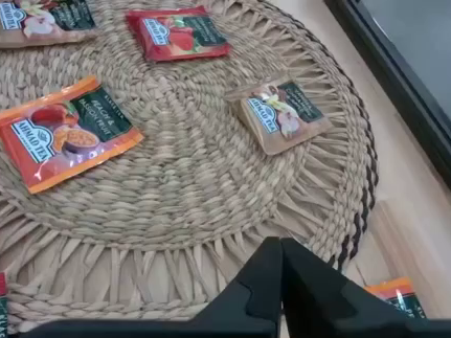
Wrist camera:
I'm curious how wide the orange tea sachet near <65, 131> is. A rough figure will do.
3 inches
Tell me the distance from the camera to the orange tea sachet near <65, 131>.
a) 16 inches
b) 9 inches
b) 9 inches
